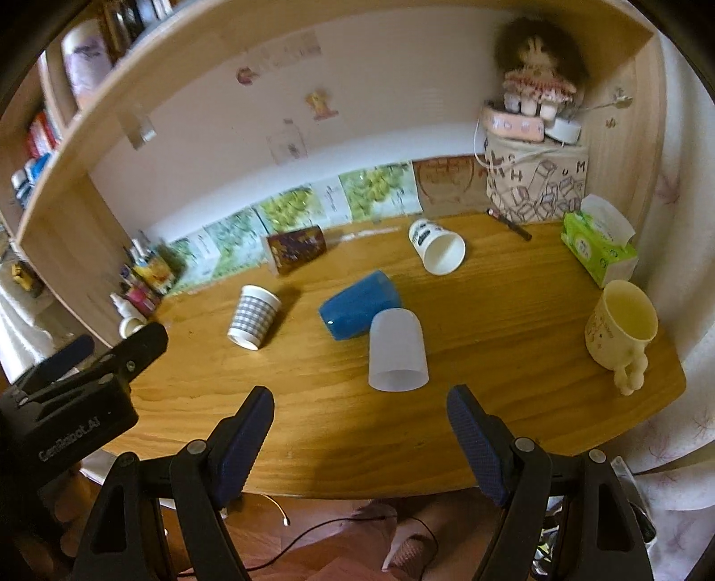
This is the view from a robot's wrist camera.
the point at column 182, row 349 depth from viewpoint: 464 mm
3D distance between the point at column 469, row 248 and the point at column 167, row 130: 668 mm
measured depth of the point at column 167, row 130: 375 mm
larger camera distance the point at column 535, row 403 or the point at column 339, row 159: The point at column 339, row 159
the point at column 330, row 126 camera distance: 435 mm
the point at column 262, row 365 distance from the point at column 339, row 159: 415 mm
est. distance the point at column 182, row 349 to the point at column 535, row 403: 594 mm
